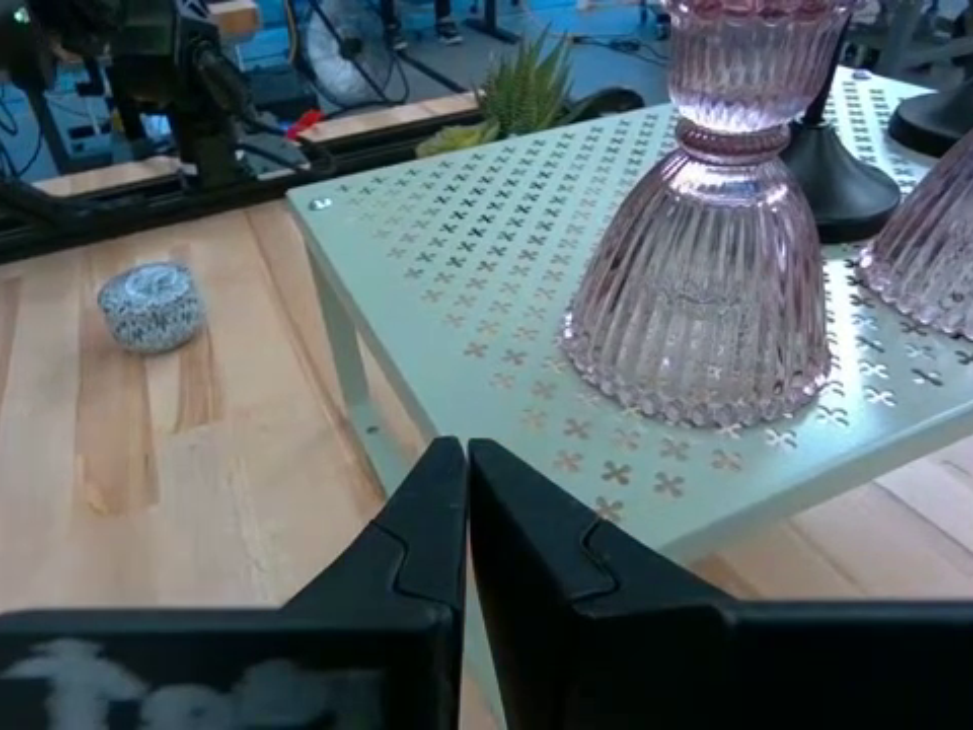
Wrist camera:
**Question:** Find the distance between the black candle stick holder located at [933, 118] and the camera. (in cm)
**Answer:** The depth is 29.0 cm.

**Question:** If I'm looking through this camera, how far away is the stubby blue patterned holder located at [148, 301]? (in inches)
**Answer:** About 16.3 in from the camera.

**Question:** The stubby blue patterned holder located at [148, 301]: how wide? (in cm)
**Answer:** Around 5.8 cm across.

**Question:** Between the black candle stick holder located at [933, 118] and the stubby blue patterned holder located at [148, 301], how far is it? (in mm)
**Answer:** Around 423 mm.

